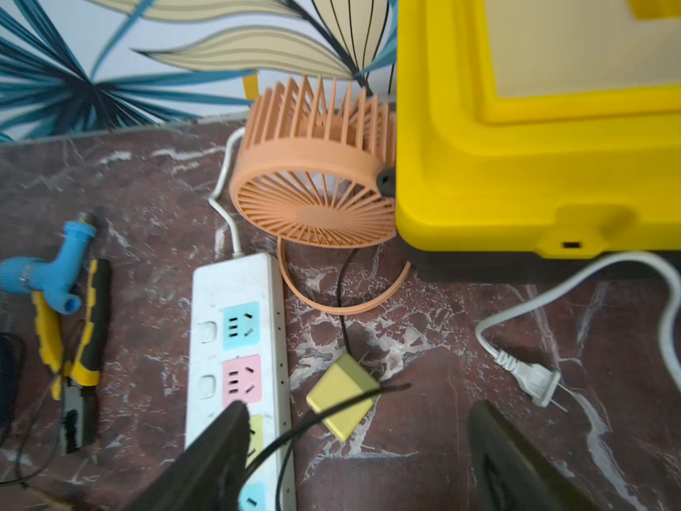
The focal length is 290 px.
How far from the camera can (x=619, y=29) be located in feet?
0.329

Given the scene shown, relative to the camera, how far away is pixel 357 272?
0.926 feet

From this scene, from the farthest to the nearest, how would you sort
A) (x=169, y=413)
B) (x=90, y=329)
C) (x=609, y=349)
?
(x=90, y=329) → (x=169, y=413) → (x=609, y=349)

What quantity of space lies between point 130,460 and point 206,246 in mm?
195

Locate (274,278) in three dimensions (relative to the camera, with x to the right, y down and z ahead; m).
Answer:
(-0.061, 0.020, 0.274)

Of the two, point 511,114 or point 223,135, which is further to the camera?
point 223,135

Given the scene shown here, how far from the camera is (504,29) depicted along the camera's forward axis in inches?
4.40

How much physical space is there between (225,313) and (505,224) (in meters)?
0.236

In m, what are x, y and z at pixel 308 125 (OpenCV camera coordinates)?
(-0.018, -0.070, 0.167)

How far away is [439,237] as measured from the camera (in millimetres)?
126

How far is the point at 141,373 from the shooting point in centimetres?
29.8

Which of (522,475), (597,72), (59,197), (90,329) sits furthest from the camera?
(59,197)

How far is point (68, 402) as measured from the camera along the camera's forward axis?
28.8 cm

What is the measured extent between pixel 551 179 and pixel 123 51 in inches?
17.91

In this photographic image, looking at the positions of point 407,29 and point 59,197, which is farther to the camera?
point 59,197

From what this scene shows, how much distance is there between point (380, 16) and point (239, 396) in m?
0.362

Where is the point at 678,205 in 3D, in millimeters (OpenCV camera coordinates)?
(125, -17, 98)

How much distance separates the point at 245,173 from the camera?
0.578 ft

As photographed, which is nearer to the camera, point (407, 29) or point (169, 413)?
point (407, 29)

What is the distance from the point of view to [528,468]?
0.210 ft

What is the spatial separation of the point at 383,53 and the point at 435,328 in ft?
0.944

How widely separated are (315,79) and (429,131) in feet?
0.995

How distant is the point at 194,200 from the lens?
356 millimetres
